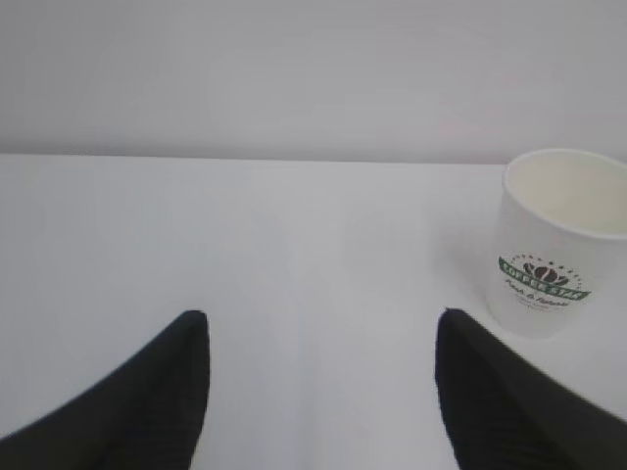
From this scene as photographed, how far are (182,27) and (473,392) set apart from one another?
0.417m

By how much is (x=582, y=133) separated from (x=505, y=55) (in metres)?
0.132

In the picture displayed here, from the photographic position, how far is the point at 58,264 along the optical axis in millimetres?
395

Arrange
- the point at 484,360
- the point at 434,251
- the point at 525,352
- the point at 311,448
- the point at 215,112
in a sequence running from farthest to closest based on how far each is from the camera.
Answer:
the point at 215,112
the point at 434,251
the point at 525,352
the point at 311,448
the point at 484,360

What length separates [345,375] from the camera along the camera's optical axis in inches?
12.73

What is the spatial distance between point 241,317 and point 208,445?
0.303 ft

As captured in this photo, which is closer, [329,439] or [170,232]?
[329,439]

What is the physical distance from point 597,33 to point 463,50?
4.43 inches

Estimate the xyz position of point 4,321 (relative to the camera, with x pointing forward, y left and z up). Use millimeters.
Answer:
(353, 224, -74)

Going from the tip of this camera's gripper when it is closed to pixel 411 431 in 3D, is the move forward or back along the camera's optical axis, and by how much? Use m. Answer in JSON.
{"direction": "forward", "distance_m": 0.175}

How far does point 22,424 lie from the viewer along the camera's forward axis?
11.63 inches

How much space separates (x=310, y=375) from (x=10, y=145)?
426 mm

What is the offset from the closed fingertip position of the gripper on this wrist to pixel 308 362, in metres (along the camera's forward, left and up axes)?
(0.209, 0.006, -0.066)

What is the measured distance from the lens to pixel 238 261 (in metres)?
0.399

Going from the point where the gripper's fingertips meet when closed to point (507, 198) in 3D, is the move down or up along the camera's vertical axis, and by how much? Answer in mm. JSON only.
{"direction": "up", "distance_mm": 44}

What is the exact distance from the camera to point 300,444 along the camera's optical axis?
289 mm

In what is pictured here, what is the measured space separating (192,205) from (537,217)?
0.300 meters

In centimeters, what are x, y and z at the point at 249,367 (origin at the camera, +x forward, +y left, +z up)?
(32.6, 4.4, -10.0)

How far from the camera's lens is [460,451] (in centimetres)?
10.4

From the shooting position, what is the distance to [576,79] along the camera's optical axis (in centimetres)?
45.5

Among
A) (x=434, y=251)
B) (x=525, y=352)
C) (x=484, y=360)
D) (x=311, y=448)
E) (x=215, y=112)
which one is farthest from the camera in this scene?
(x=215, y=112)

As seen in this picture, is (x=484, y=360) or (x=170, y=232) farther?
(x=170, y=232)

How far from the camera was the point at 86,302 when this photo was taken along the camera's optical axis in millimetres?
366

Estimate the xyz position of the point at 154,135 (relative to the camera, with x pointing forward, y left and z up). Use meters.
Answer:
(0.512, 0.169, 0.089)

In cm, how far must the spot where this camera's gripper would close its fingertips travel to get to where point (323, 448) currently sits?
19.6

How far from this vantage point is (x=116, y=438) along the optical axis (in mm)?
69
